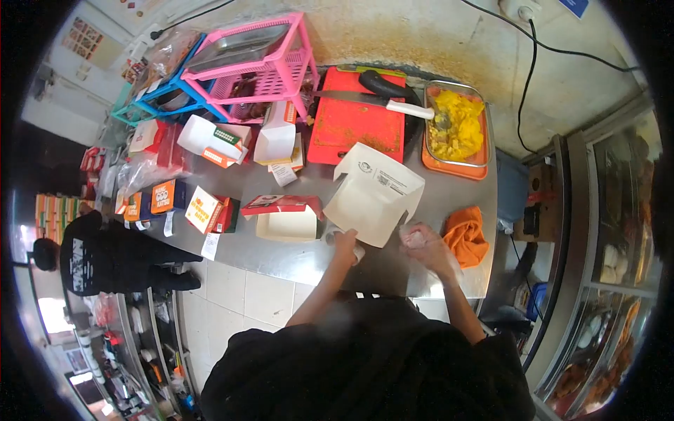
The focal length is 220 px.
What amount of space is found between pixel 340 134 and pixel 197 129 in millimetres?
482

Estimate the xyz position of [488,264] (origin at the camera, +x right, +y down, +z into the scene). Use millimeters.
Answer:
(457, 176, 529)

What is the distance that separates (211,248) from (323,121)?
0.552m

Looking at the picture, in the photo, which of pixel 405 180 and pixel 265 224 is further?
pixel 265 224

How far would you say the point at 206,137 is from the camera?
0.579m

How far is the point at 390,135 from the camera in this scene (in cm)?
53.0

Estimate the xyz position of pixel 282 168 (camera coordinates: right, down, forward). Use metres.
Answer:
(-0.161, -0.112, 0.593)

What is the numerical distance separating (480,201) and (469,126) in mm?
232

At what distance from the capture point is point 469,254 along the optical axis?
522mm

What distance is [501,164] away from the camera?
889 millimetres

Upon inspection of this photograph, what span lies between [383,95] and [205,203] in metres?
0.590

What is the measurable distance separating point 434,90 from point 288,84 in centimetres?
46.6

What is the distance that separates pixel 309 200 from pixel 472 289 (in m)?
0.555

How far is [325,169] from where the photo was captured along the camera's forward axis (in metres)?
0.694

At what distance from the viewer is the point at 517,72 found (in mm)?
381

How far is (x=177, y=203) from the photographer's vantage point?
2.187 ft

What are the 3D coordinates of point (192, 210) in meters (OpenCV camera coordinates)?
(-0.446, 0.010, 0.545)

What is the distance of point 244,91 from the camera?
1.755 ft

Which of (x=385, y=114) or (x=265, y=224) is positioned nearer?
(x=385, y=114)

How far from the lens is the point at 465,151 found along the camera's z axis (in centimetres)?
54.9
